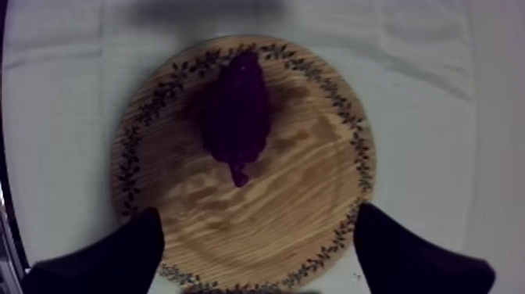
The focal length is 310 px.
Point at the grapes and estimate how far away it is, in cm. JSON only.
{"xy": [239, 113], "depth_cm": 27.3}
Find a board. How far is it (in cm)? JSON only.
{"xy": [312, 195], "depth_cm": 35.1}
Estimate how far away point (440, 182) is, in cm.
41.6
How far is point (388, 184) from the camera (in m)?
0.385
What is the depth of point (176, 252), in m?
0.308
